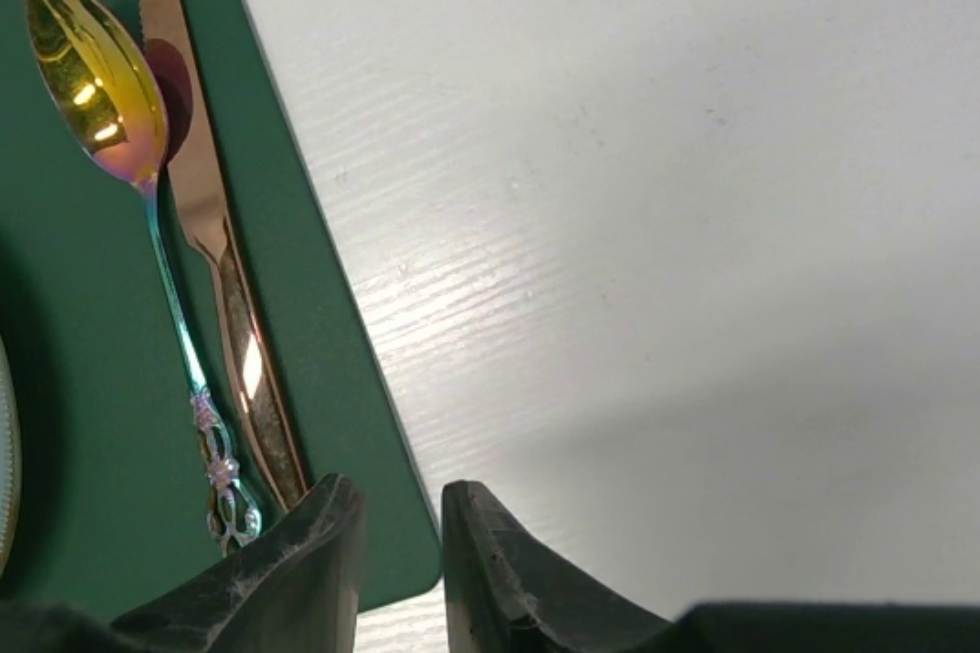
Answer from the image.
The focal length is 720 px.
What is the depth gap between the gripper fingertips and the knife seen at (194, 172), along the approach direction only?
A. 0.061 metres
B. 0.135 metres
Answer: B.
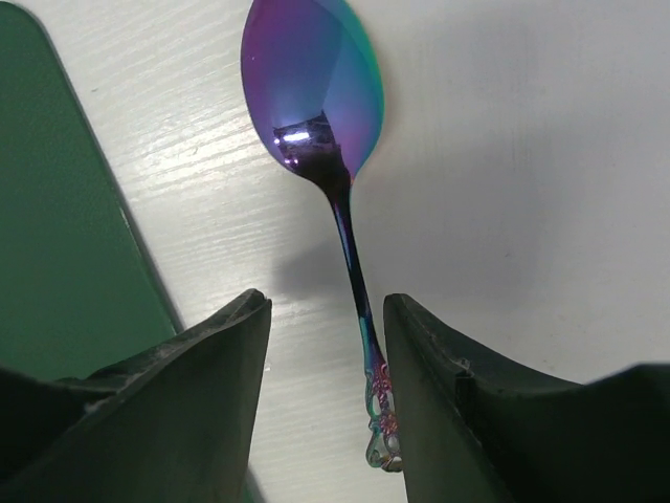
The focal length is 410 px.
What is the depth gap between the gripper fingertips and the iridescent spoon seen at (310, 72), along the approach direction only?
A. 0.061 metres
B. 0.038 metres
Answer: B.
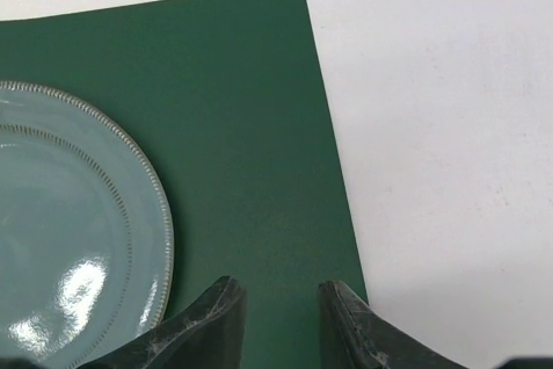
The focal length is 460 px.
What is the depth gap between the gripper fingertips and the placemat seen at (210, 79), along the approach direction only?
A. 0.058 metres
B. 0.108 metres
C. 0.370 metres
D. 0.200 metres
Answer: D.
